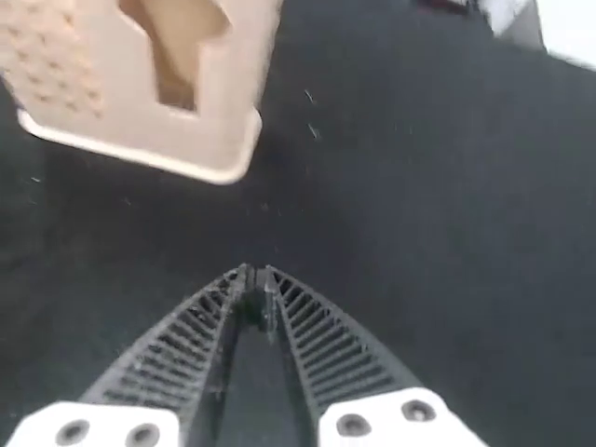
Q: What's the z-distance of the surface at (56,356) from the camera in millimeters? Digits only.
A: 202
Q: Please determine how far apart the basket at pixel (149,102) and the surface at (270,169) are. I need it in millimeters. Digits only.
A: 85
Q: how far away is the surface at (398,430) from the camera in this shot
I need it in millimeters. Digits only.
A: 73
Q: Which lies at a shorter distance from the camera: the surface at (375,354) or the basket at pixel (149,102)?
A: surface at (375,354)
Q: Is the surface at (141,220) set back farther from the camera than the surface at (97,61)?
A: yes
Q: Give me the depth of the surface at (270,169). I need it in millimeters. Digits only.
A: 272
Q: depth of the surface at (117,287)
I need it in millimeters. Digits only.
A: 221
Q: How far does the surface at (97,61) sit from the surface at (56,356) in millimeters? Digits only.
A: 140
